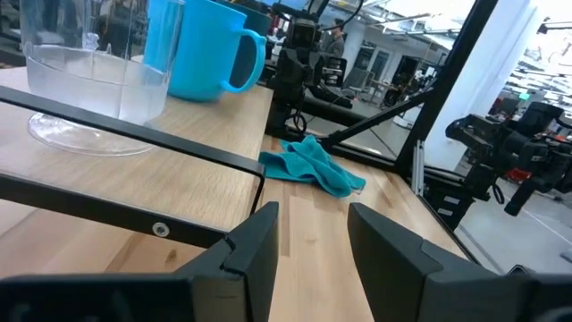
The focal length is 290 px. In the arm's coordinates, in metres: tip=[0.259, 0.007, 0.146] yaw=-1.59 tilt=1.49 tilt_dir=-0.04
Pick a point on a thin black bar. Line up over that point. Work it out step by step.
Thin black bar: pixel (29, 192)
Spot straight below the gripper: (288, 274)
Offset right in the picture ≈ -0.115 m
Offset up in the picture ≈ 0.014 m
Picture right, in the arm's axes = (cos(yaw), sin(yaw)) = (cos(-1.59), sin(-1.59)) = (-0.019, -1.000)
Picture up, in the arm's axes = (-sin(yaw), cos(yaw)) = (1.000, -0.019)
Move = offset right × picture right + offset up × picture up = -0.115 × (-0.019, -1.000) + 0.014 × (1.000, -0.019) = (0.016, 0.115) m
Goal = tip + move = (0.259, 0.007) + (0.016, 0.115) = (0.275, 0.122) m
Length of the move = √(0.016² + 0.115²) = 0.116 m
Lined up already (within 0.02 m)? 0.116 ≥ 0.02, so no
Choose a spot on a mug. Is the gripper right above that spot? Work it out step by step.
Mug: pixel (213, 30)
Spot straight below the gripper: (288, 274)
Offset right in the picture ≈ -0.098 m
Offset up in the picture ≈ 0.204 m
Picture right, in the arm's axes = (cos(yaw), sin(yaw)) = (cos(-1.59), sin(-1.59)) = (-0.019, -1.000)
Picture up, in the arm's axes = (-sin(yaw), cos(yaw)) = (1.000, -0.019)
Move = offset right × picture right + offset up × picture up = -0.098 × (-0.019, -1.000) + 0.204 × (1.000, -0.019) = (0.206, 0.094) m
Goal = tip + move = (0.259, 0.007) + (0.206, 0.094) = (0.465, 0.101) m
Length of the move = √(0.206² + 0.094²) = 0.226 m
Lined up (within 0.02 m)? 0.226 ≥ 0.02, so no
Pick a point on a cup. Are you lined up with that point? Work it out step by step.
Cup: pixel (259, 21)
Spot straight below the gripper: (288, 274)
Offset right in the picture ≈ -0.075 m
Offset up in the picture ≈ 0.352 m
Picture right, in the arm's axes = (cos(yaw), sin(yaw)) = (cos(-1.59), sin(-1.59)) = (-0.019, -1.000)
Picture up, in the arm's axes = (-sin(yaw), cos(yaw)) = (1.000, -0.019)
Move = offset right × picture right + offset up × picture up = -0.075 × (-0.019, -1.000) + 0.352 × (1.000, -0.019) = (0.353, 0.068) m
Goal = tip + move = (0.259, 0.007) + (0.353, 0.068) = (0.612, 0.075) m
Length of the move = √(0.353² + 0.068²) = 0.359 m
Lined up (within 0.02 m)? 0.359 ≥ 0.02, so no
